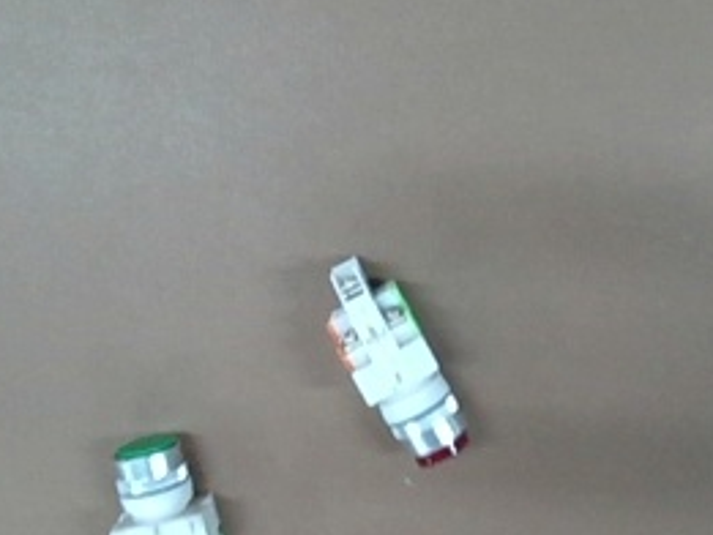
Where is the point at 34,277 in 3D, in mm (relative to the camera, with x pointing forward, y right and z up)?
(424, -124, -5)

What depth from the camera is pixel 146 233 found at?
422 millimetres

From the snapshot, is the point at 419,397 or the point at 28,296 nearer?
the point at 419,397

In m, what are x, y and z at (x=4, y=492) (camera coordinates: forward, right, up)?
(0.434, -0.142, -0.092)

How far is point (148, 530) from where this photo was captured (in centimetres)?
40.7

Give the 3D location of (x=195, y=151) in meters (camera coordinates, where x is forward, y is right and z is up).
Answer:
(0.418, -0.061, 0.043)

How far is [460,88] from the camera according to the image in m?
0.414

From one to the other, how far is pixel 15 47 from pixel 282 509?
0.671ft

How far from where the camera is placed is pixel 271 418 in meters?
0.430

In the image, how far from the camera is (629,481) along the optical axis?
0.430 metres

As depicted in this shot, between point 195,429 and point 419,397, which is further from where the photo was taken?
point 195,429

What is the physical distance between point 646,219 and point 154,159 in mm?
193

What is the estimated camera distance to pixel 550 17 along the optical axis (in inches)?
16.17

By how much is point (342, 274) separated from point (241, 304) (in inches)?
1.86

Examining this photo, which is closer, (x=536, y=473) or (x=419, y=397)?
(x=419, y=397)

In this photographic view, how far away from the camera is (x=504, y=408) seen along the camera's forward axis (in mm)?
427

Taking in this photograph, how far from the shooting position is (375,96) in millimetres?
415

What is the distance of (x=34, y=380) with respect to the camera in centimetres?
42.9

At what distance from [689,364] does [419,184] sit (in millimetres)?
133

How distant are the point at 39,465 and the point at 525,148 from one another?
232 millimetres

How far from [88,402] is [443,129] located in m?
0.177
